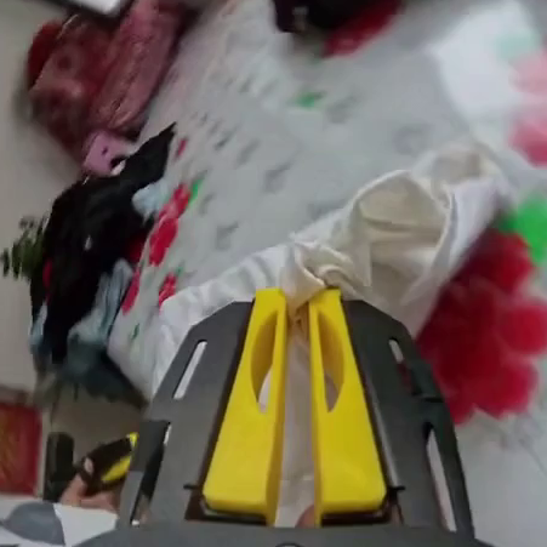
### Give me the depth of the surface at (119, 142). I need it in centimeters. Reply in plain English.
The z-distance from the camera to the surface at (119, 142) is 191.3 centimeters.

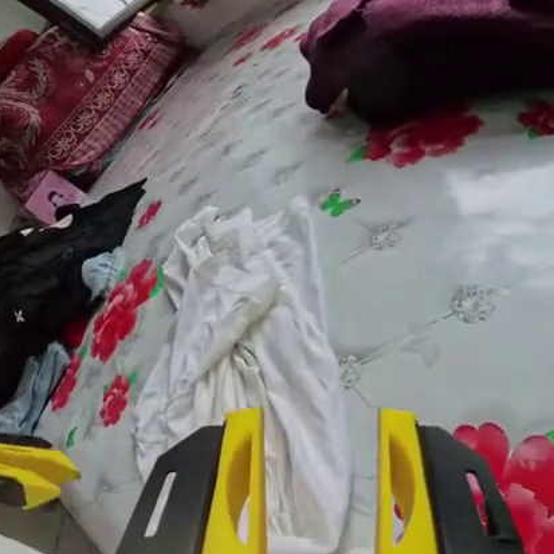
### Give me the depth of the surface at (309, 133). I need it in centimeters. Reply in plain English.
The z-distance from the camera to the surface at (309, 133) is 59.1 centimeters.

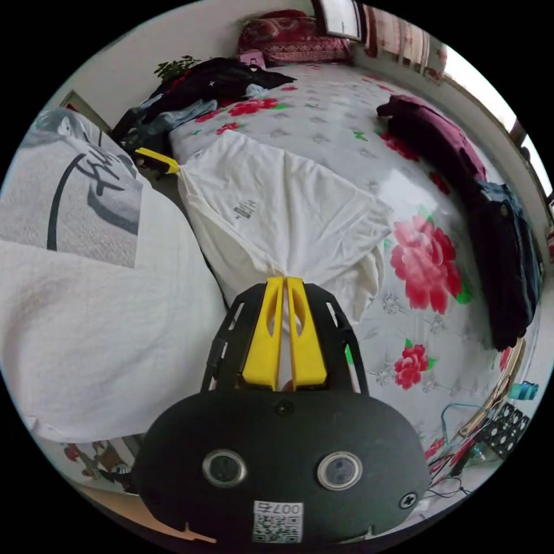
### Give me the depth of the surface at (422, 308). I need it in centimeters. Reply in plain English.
The z-distance from the camera to the surface at (422, 308) is 26.4 centimeters.

